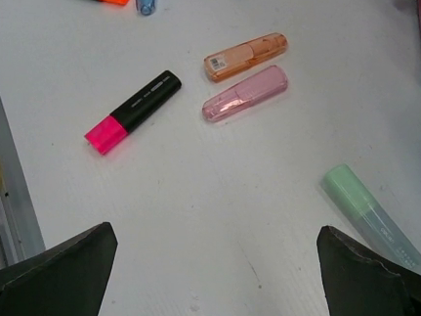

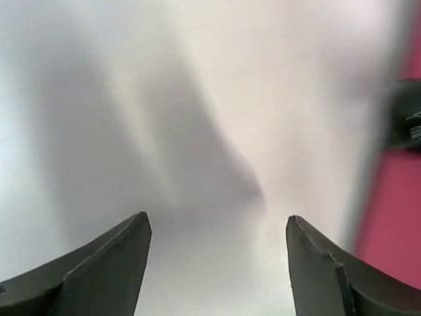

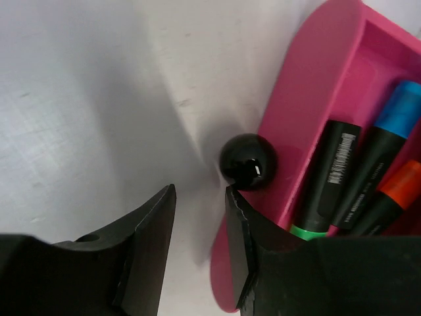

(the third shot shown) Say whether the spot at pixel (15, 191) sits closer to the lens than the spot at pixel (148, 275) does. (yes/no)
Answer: No.
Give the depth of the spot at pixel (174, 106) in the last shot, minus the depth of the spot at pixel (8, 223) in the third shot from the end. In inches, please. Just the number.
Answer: -9.3
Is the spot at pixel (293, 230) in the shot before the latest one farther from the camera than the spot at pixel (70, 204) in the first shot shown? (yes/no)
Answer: No.
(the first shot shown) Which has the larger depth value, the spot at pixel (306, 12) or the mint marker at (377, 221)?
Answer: spot at pixel (306, 12)
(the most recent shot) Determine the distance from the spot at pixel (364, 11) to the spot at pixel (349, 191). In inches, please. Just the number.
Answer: 4.4
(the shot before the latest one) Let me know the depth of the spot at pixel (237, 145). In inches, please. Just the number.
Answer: 6.3
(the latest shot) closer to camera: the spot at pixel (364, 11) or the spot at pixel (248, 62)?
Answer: spot at pixel (364, 11)
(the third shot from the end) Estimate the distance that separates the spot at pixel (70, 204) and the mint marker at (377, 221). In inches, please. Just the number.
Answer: 10.5
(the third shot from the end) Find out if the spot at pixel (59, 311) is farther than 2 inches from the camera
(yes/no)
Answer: Yes.
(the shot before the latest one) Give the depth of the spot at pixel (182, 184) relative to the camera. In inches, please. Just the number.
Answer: 6.2
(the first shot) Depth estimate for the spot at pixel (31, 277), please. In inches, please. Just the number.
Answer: 3.6
